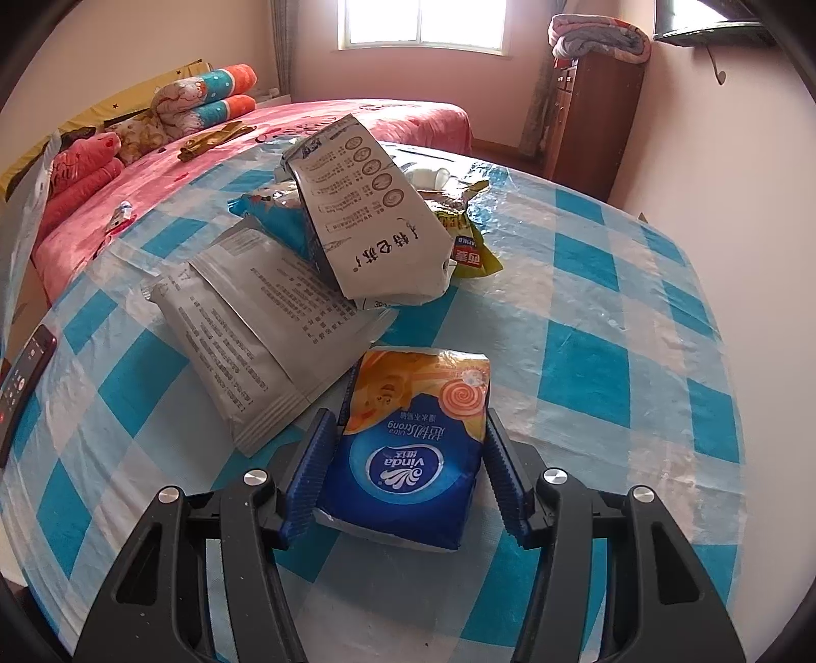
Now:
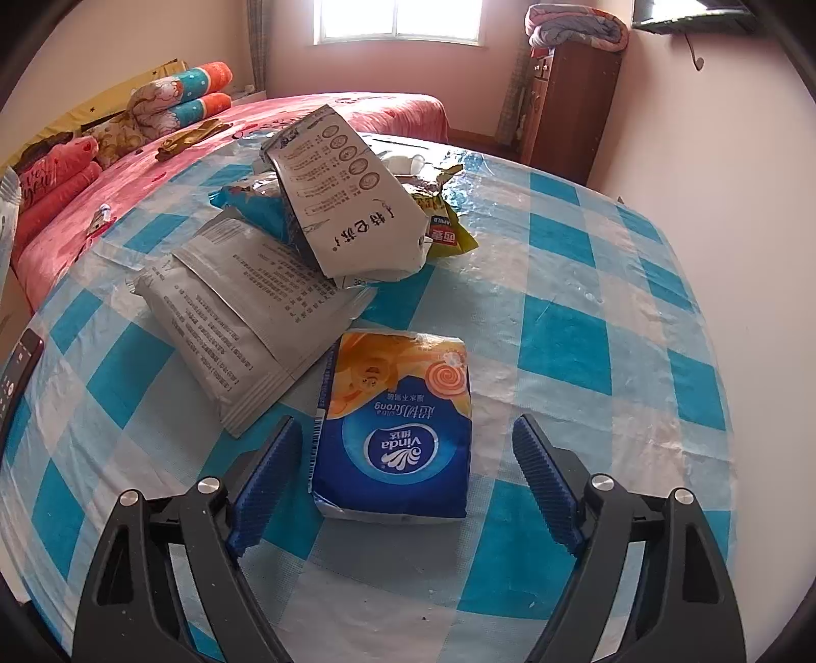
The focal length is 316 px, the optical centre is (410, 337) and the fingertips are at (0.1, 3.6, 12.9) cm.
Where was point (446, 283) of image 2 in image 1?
[469, 306]
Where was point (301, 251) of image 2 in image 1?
[321, 269]
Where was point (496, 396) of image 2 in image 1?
[515, 428]
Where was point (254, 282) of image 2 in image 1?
[271, 298]
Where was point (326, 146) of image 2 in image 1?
[349, 158]
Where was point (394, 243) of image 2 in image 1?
[418, 266]
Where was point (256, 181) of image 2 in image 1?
[276, 190]
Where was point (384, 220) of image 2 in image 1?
[407, 241]
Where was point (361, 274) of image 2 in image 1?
[382, 297]
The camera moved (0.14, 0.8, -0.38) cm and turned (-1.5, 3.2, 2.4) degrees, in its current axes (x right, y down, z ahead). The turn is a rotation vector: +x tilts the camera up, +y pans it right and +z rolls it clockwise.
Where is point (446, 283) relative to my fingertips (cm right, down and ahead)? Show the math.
Match in image 1: (469, 306)
Lens distortion: small
With the camera's turn undone = (469, 306) rotated by (1.5, -3.2, -2.4) degrees = (450, 296)
Parallax in y = 296 − 283 = 13 px
Pixels from centre = 296 − 337 = -41 px
Depth = (focal length × move down − pixels from centre × move ahead) ÷ parallax = (316 × 0.8 − (-41) × (-0.38)) ÷ 13 = (252.8 − 15.58) ÷ 13 = 237.22 ÷ 13 = 18.2 cm
Right of the camera = (x − centre x) × depth ÷ focal length = (446 − 410) × 18.2 ÷ 316 = 2.1 cm
Down from the camera = (y − centre y) × depth ÷ focal length = (283 − 337) × 18.2 ÷ 316 = -3.1 cm
Offset = (right, down, depth) − fingertips = (2.1, -3.1, 18.2) − (0.1, 3.6, 12.9) = (2.0, -6.7, 5.3) cm
If I closed now, would that point be between the fingertips? no
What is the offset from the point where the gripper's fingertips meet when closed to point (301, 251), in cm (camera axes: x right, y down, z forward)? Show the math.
Match in image 1: (321, 269)
Lens distortion: too large to triangulate
Depth ≈ 14.4 cm
Right of the camera ≈ -5.4 cm
Down from the camera ≈ -4.2 cm
Offset = (right, down, depth) − fingertips = (-5.4, -4.2, 14.4) − (0.1, 3.6, 12.9) = (-5.5, -7.8, 1.5) cm
If I closed now, would that point be between the fingertips? no
